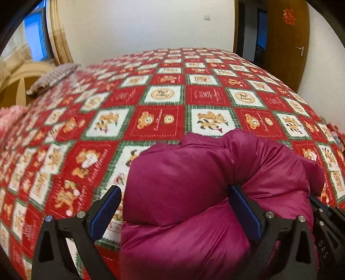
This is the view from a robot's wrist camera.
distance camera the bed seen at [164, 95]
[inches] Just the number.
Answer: 8.2
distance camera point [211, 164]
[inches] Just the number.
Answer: 3.7
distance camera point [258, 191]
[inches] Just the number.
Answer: 3.8
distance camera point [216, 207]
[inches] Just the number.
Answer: 3.8
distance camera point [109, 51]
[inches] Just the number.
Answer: 46.0
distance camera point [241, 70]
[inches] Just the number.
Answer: 13.1
